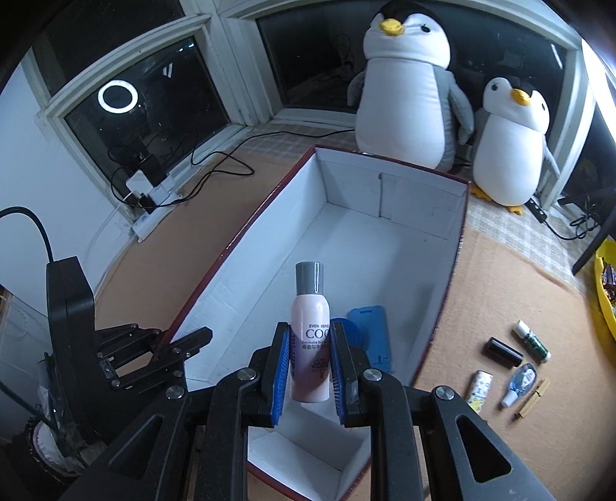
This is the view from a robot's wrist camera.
Question: Express, in the camera's frame, the shift needed to bring the grey cap @ (x=310, y=279) to the location of the black tube @ (x=503, y=352): left/right, up/down, forward/back. Answer in m.
Answer: 0.210 metres right / 0.086 metres down / 0.063 metres forward

Question: With respect to the blue flat holder @ (x=370, y=335), what is the relative position of the grey cap @ (x=310, y=279) along the camera's left/right, up/down and forward/back axes? Answer in m.
Answer: 0.063 metres left / 0.065 metres up / 0.117 metres back

Question: Is the grey cap @ (x=310, y=279) narrow enough for the jaws at an opening of 0.03 metres?
Answer: Yes

